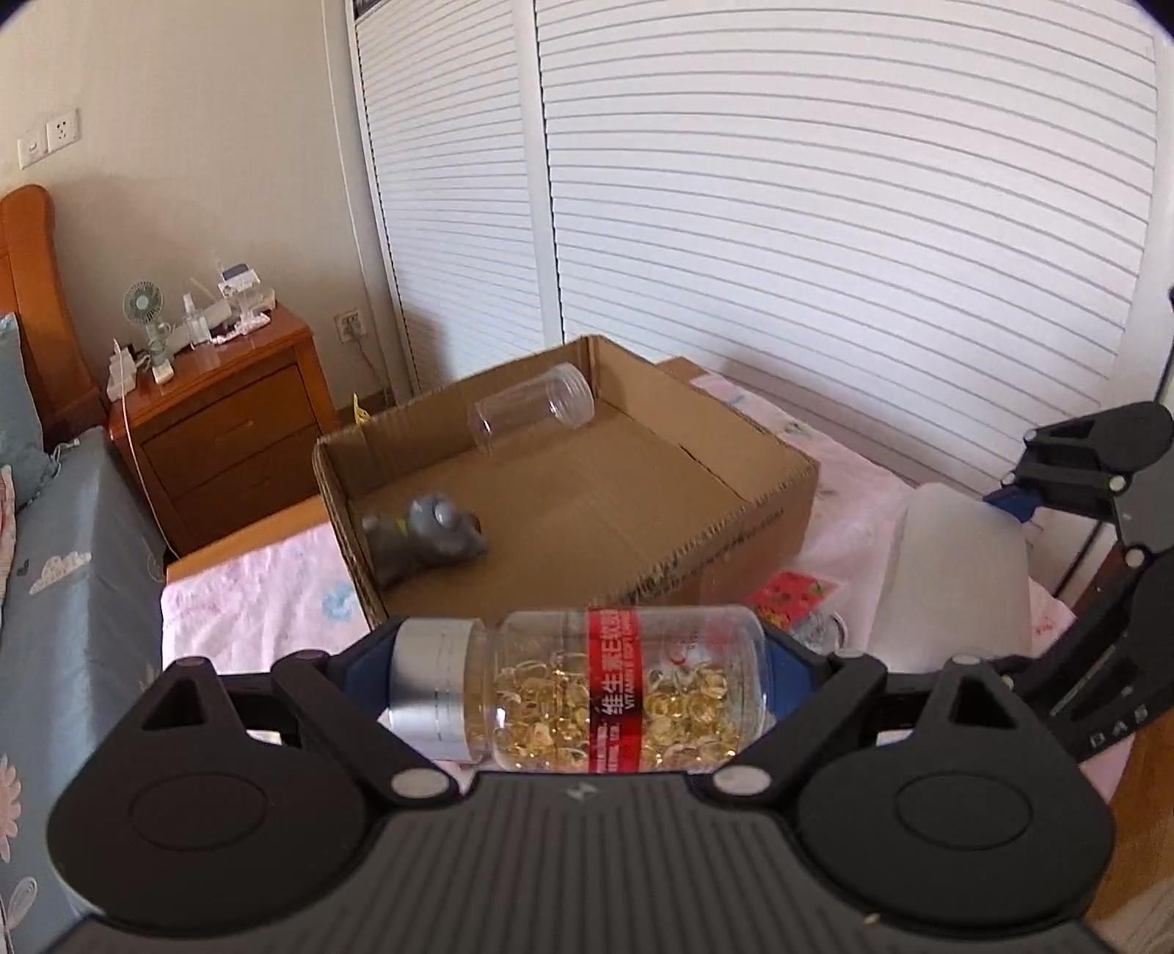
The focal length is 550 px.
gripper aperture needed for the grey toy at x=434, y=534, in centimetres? Maybe 4.1 centimetres.
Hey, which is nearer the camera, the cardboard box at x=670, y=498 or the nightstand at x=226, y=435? Looks like the cardboard box.
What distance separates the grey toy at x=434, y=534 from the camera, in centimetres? It's 31.6 centimetres away.
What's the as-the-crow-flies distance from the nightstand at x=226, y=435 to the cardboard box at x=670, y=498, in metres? Approximately 0.972 metres.
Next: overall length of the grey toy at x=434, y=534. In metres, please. Roughly 0.070 metres.
